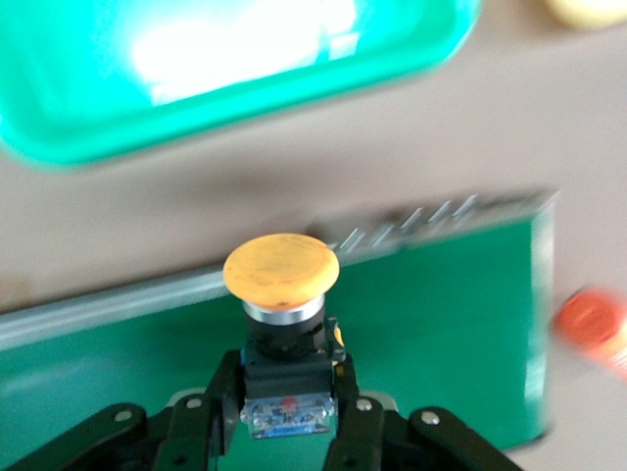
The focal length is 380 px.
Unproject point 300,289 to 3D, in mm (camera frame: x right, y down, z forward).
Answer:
(-5, 18, 126)

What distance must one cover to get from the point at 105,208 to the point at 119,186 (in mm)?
16

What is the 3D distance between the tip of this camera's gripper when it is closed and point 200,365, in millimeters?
49

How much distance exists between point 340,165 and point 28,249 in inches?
7.56

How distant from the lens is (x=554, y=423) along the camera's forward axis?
331mm

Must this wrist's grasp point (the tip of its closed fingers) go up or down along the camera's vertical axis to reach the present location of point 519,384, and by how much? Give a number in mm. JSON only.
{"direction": "down", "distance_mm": 28}

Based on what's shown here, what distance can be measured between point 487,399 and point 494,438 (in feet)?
0.10

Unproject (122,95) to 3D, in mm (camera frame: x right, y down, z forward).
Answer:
(-106, -77, 206)

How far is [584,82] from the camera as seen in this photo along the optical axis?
9.65 inches

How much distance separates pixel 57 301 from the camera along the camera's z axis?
23.2 centimetres

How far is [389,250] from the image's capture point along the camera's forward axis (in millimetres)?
185

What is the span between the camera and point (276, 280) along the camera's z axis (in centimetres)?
12.8

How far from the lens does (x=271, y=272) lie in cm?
13.2

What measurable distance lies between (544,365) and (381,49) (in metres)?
0.21

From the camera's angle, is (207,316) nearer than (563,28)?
Yes

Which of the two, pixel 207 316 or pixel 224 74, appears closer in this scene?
pixel 207 316

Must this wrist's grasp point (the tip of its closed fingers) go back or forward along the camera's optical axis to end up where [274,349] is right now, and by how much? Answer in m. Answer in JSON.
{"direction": "back", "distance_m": 0.027}

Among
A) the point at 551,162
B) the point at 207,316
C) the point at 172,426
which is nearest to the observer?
the point at 172,426

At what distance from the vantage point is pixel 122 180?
218 millimetres

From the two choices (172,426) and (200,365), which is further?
(200,365)

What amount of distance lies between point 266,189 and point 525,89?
177 mm

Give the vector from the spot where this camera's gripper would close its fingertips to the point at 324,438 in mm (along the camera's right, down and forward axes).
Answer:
(16, 50, 43)

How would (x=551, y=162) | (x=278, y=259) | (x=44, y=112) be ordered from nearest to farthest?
(x=278, y=259) → (x=44, y=112) → (x=551, y=162)

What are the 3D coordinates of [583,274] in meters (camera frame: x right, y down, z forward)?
(0.207, 0.029, 0.291)

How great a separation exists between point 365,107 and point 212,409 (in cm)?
18.3

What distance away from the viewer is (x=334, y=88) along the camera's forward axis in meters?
0.21

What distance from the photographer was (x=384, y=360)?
0.20m
